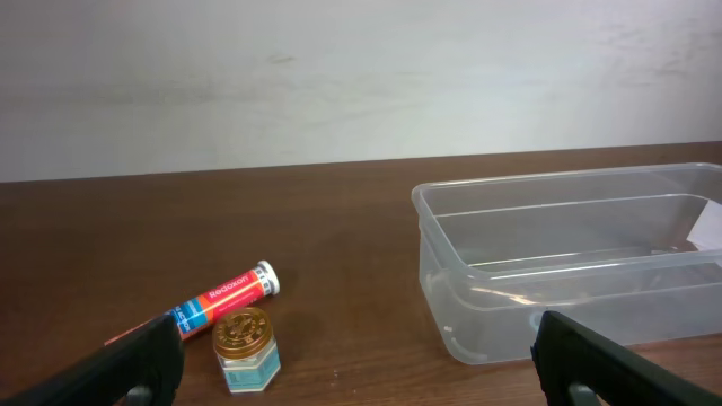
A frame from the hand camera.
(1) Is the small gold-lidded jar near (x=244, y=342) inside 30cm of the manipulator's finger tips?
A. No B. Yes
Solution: B.
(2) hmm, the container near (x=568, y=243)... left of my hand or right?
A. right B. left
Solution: A.
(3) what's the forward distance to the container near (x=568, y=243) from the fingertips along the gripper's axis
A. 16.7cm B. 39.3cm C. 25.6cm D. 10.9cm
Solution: C.
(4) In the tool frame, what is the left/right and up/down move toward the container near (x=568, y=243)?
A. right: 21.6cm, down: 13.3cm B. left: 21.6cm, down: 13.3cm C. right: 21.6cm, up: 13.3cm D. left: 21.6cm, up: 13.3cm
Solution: A.
